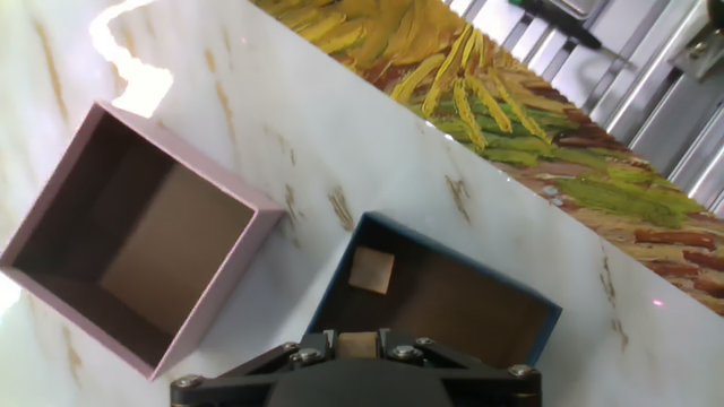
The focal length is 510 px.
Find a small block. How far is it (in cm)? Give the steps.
Position in the image: (370, 275)
Edges: (366, 290), (376, 251)
Size in pixels = sqrt((376 - 366)^2 + (290 - 251)^2) = 40 px
True size ≈ 3.0 cm
Distance from the camera = focal length * true size / size in pixels = 510 * 3.0 / 40 = 38.2 cm
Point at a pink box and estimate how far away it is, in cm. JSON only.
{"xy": [147, 226], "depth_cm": 43.6}
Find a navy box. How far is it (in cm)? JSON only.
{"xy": [454, 303], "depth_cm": 41.2}
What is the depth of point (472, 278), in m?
0.41
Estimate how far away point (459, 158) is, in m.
0.41
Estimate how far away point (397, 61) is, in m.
0.42
